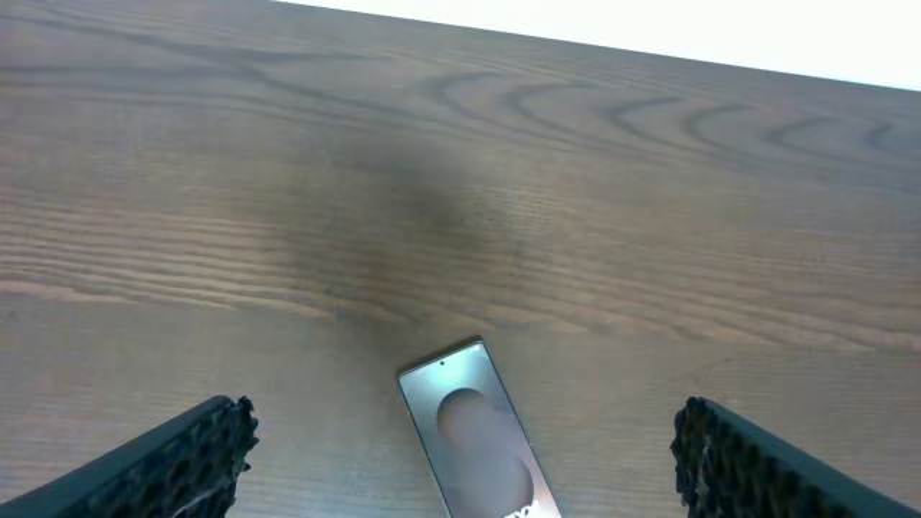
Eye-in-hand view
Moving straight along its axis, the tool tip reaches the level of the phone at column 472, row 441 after 18.8 centimetres.
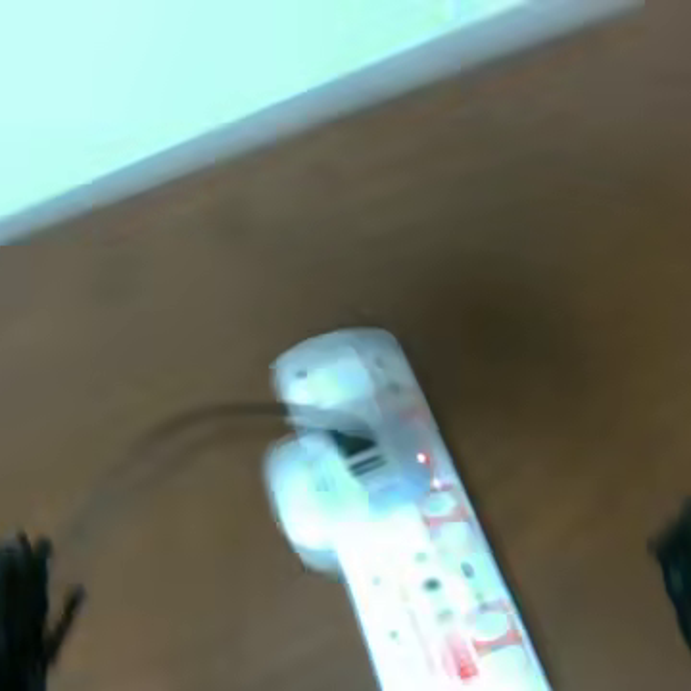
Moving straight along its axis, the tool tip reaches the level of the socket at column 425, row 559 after 14.1 centimetres.
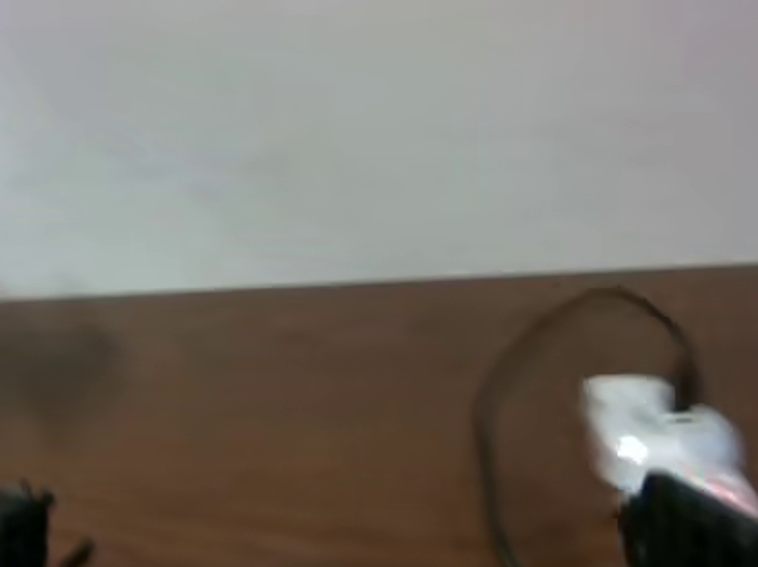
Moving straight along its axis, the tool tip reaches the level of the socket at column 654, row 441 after 19.7 centimetres.
